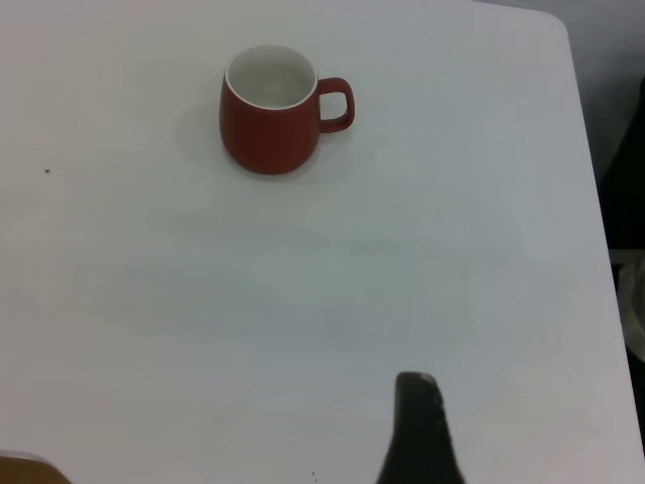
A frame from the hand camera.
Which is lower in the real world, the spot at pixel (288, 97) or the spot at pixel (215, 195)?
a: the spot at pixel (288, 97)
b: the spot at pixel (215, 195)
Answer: b
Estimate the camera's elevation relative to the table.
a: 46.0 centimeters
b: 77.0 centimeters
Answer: a
